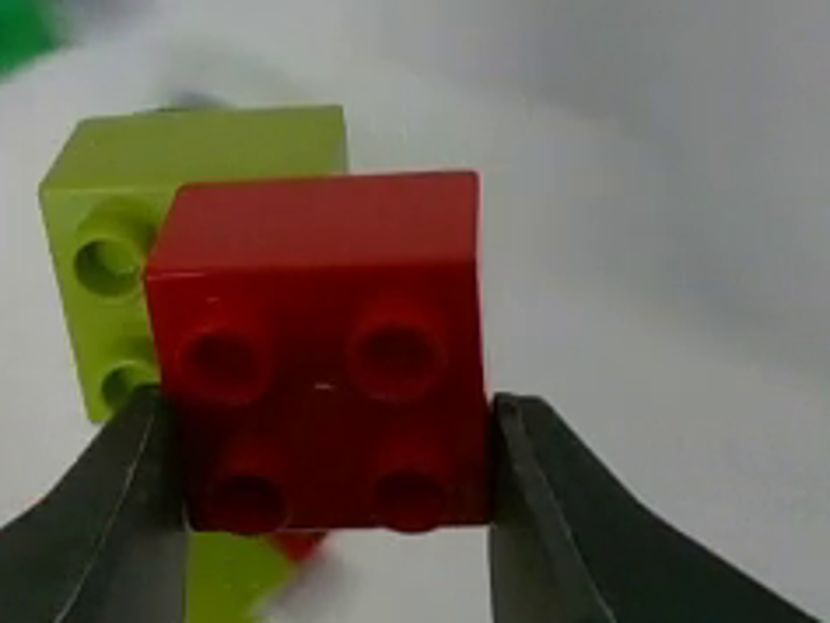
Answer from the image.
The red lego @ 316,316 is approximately 31 mm in width.
